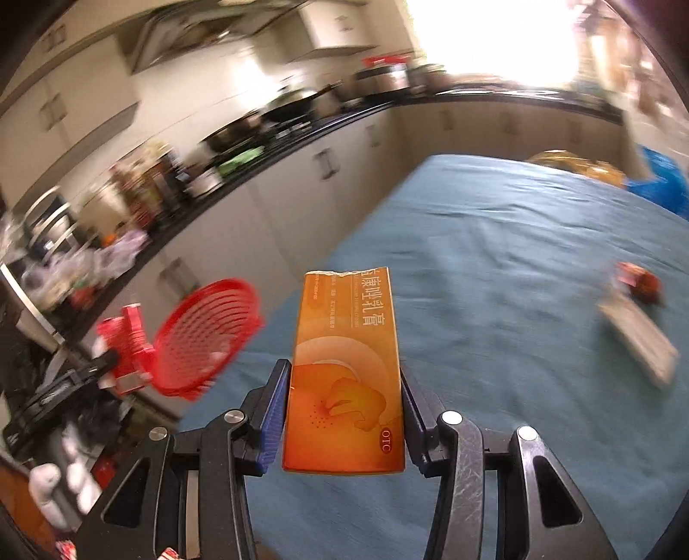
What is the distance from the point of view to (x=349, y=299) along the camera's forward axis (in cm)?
13.1

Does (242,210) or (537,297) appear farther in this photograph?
(242,210)

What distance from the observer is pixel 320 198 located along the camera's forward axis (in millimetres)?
1113

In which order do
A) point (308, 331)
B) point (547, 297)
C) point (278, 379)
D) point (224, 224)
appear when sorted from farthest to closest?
1. point (224, 224)
2. point (547, 297)
3. point (308, 331)
4. point (278, 379)

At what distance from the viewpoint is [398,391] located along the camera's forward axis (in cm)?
9.9

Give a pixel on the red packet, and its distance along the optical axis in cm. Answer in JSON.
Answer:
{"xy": [127, 340], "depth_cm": 20.6}

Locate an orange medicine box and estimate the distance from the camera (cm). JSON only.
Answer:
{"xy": [347, 366], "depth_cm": 10.9}

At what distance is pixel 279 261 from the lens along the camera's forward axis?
103.7 cm

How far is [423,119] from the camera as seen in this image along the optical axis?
1283mm

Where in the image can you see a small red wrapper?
[642, 286]

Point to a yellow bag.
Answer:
(573, 165)

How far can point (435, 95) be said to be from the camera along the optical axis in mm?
1141

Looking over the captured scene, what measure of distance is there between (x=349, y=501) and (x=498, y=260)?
278 millimetres

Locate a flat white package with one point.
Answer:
(637, 340)

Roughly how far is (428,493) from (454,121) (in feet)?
5.49

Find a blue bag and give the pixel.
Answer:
[663, 180]

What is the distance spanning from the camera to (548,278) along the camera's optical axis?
21.7cm

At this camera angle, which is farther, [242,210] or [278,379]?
[242,210]

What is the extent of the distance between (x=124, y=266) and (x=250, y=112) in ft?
2.49

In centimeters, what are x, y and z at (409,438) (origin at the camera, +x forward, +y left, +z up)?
(8.4, -2.6, -5.1)

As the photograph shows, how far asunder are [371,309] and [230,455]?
0.09m

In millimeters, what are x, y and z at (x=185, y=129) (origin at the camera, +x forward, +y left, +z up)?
(967, 775, 852)

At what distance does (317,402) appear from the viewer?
10.2 centimetres
